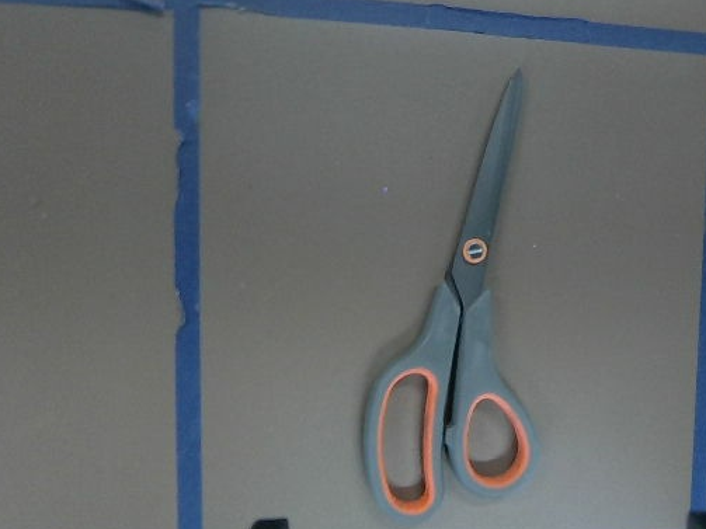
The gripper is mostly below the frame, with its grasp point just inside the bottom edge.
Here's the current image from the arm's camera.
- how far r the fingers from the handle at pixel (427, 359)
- 12.8 cm
